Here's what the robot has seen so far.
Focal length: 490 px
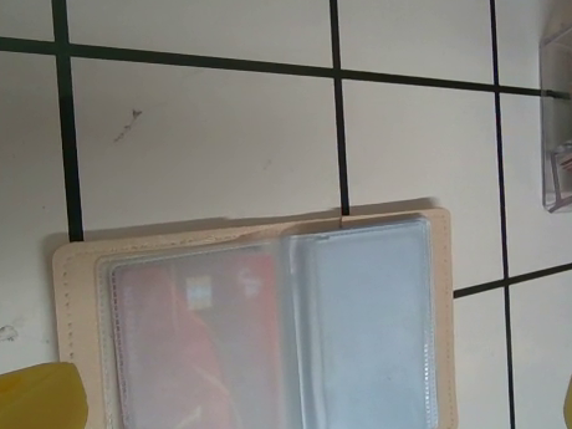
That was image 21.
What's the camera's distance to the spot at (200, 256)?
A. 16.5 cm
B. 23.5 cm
A.
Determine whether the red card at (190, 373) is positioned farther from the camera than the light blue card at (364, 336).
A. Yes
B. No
B.
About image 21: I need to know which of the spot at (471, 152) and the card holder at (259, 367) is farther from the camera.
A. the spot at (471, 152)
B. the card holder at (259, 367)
A.
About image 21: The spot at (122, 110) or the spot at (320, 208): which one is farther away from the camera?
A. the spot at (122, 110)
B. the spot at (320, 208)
B.
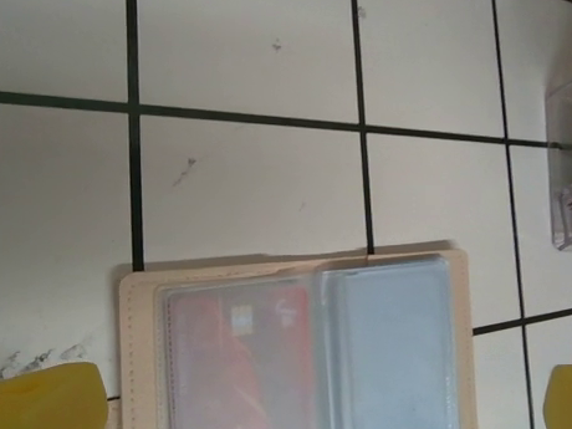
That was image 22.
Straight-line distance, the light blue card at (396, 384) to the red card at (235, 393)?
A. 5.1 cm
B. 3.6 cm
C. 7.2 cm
C.
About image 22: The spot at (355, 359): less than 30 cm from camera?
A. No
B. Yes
B.
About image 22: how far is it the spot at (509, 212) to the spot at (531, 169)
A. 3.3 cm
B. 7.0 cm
A.
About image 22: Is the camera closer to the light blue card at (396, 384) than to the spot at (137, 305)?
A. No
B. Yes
A.
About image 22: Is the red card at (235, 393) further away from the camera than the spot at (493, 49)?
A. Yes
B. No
B.
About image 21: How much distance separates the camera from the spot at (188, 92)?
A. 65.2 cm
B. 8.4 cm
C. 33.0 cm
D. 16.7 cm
D.
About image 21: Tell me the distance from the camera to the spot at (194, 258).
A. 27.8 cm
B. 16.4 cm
B.
